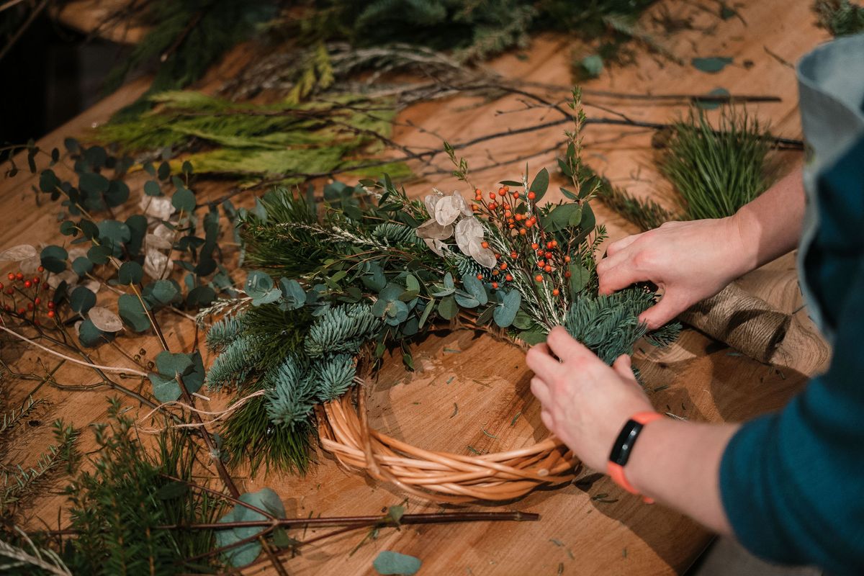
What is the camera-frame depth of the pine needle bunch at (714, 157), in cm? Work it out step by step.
Edge pixels: (657, 159), (767, 159)
Physical size parallel to the image plane ~ 20.1 cm
Size in pixels = 767 - 657 = 110 px
Focal length ~ 640 px
Depth = focal length * physical size / size in pixels = 640 * 20.1 / 110 = 116.9 cm
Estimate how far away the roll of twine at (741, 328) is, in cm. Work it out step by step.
Edge pixels: (685, 311), (771, 359)
Physical size parallel to the image plane ~ 14.5 cm
Size in pixels = sqrt((771 - 685)**2 + (359 - 311)**2) = 98 px
Depth = focal length * physical size / size in pixels = 640 * 14.5 / 98 = 94.7 cm
